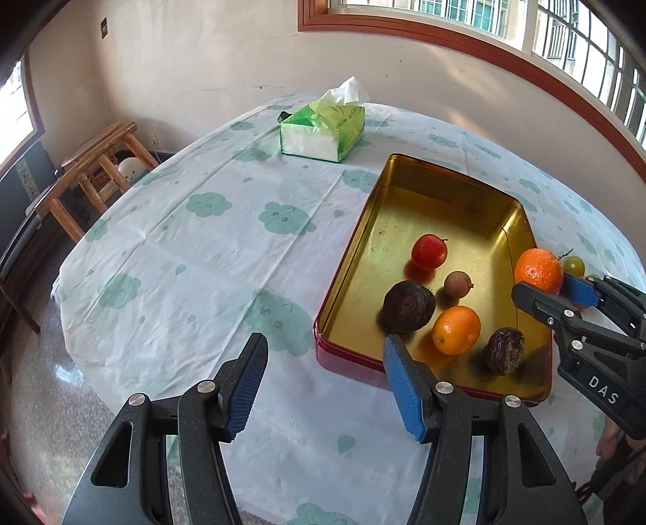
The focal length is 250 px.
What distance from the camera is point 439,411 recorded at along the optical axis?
2.58 inches

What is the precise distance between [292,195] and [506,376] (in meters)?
0.292

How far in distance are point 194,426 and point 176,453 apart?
0.131 meters

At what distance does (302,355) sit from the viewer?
17.4 cm

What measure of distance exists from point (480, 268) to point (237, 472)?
0.924 ft

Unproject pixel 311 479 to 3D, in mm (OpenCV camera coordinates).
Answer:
(-8, 134, 121)

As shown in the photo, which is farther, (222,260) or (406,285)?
(222,260)

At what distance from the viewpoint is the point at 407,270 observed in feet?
0.718

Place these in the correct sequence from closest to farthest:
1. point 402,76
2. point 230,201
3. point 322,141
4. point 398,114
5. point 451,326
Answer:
point 451,326 < point 230,201 < point 322,141 < point 398,114 < point 402,76

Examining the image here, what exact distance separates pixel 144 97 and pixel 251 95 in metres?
1.031

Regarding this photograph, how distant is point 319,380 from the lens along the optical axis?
0.163m

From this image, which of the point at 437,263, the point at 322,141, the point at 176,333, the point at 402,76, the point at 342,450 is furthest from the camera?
the point at 402,76

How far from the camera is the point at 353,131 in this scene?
0.323 m

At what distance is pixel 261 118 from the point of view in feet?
1.459

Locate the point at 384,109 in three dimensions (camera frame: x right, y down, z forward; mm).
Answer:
(148, -400, 496)

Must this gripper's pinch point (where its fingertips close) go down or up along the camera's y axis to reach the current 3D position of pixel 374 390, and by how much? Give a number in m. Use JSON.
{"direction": "down", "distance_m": 0.047}

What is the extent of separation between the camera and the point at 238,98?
875 mm

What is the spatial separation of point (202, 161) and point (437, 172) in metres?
0.348

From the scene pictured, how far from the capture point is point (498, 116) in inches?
20.15

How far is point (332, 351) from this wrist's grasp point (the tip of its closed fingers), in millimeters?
11

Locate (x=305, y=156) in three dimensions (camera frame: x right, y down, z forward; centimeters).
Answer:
(-2.7, -17.1, 33.5)

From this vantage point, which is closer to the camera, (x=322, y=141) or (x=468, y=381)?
(x=468, y=381)

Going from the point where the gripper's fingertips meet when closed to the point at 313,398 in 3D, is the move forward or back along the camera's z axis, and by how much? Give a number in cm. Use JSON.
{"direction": "forward", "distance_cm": 2.5}

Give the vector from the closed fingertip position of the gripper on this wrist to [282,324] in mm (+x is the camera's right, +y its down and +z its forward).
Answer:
(-32, 4, 57)

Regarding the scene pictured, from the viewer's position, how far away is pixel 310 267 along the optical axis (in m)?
0.220

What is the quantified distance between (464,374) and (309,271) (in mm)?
158

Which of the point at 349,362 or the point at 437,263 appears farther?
the point at 437,263
